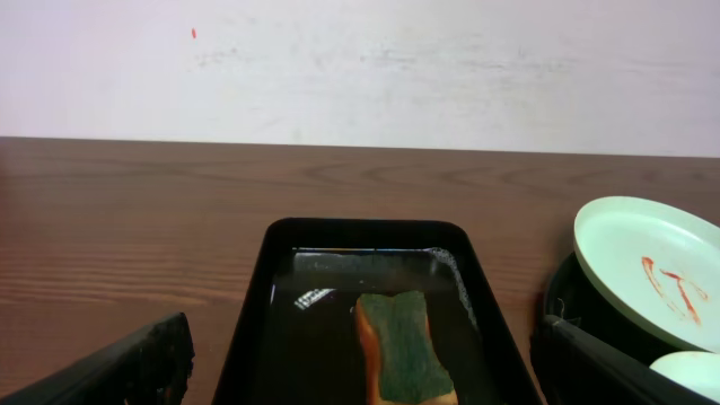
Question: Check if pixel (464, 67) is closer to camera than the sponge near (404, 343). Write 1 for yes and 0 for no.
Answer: 0

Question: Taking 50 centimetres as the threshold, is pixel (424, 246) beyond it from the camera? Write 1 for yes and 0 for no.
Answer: 0

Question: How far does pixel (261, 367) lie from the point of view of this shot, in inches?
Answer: 10 inches

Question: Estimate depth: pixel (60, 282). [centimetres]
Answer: 33 centimetres

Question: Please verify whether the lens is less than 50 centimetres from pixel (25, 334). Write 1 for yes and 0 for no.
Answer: 1

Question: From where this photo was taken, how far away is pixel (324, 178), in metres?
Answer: 0.51 metres

